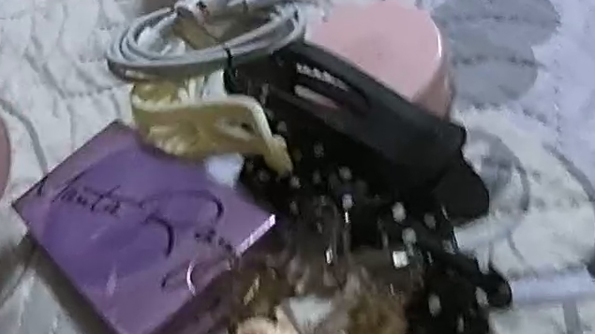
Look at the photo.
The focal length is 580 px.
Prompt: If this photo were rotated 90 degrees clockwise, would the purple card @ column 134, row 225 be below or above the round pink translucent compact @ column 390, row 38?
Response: above

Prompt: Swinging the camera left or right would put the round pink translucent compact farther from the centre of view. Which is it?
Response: left

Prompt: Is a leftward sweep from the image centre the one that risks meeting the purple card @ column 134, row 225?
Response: yes

